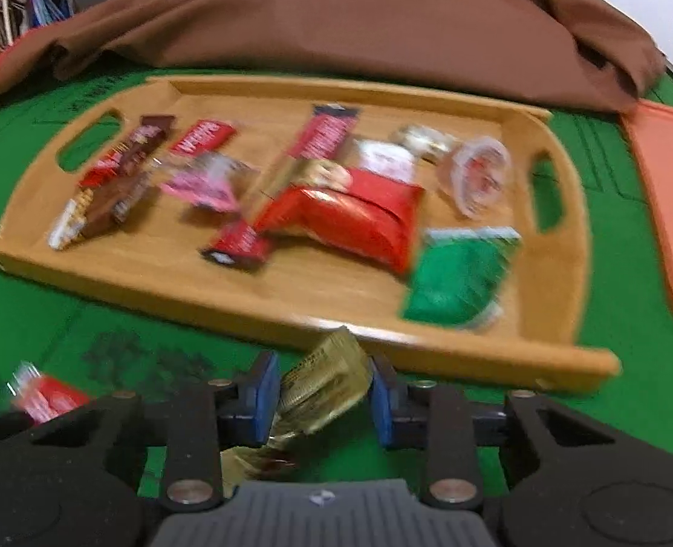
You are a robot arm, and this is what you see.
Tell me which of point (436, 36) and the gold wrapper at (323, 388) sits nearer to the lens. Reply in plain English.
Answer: In this photo, of point (436, 36) and the gold wrapper at (323, 388), the one closer to the camera is the gold wrapper at (323, 388).
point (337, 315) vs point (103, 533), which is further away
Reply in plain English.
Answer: Given point (337, 315) and point (103, 533), the farther one from the lens is point (337, 315).
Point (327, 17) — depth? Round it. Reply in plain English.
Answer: In camera coordinates, point (327, 17) has a depth of 0.43 m.
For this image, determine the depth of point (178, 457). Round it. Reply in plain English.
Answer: In camera coordinates, point (178, 457) has a depth of 0.07 m.
